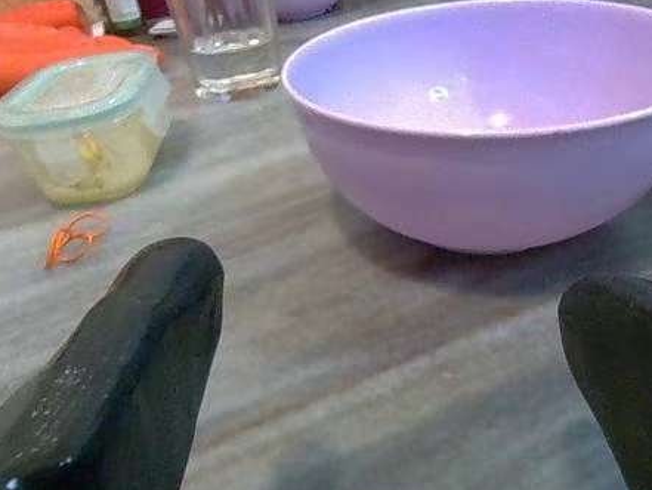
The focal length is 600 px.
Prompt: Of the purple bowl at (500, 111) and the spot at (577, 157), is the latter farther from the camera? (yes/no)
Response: No.

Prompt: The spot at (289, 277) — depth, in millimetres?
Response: 220 millimetres.

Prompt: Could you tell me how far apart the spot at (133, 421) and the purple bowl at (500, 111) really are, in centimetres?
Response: 22.8 centimetres.

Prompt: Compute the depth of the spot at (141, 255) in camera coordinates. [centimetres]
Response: 9.3 centimetres.

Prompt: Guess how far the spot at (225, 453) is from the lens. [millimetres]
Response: 158 millimetres.

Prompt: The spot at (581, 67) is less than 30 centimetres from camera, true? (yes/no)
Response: Yes.

